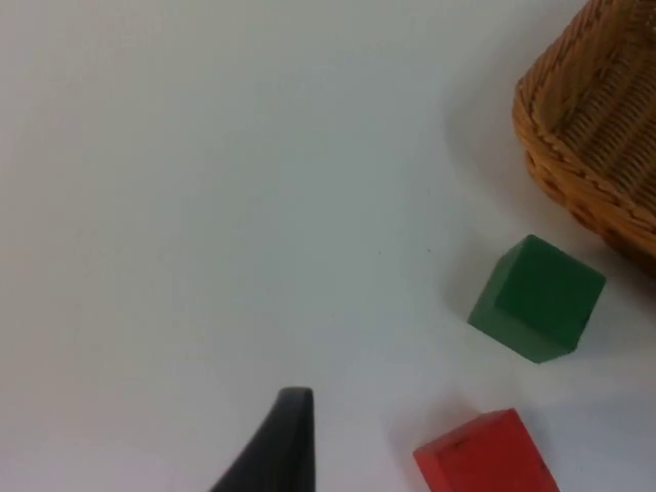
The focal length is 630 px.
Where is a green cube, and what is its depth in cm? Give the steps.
Pixel: (536, 298)
Opposite edges: (512, 348), (565, 253)
Span in the image = sqrt((565 - 512)^2 + (348 - 253)^2) = 109 px
Actual span: about 6.5 cm
Distance = focal length * actual span / span in the image = 630 * 6.5 / 109 = 37.6 cm
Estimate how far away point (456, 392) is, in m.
0.372
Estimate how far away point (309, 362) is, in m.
0.371
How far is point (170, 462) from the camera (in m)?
0.347
